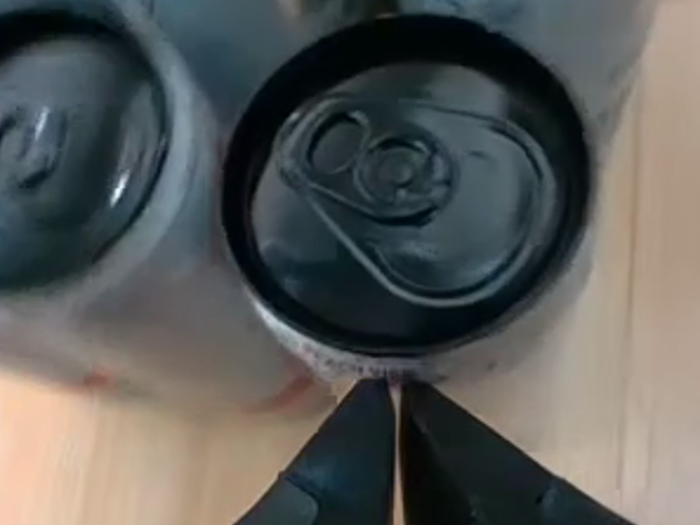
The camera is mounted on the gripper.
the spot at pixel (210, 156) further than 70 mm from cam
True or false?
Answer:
True
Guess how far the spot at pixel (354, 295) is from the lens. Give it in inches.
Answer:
4.2 in
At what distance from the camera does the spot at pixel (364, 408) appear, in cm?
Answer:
9.4 cm
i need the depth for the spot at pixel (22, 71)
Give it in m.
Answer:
0.129 m
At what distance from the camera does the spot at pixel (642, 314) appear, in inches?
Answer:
11.5 in
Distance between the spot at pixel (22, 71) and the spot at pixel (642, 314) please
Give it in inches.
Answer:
9.4 in
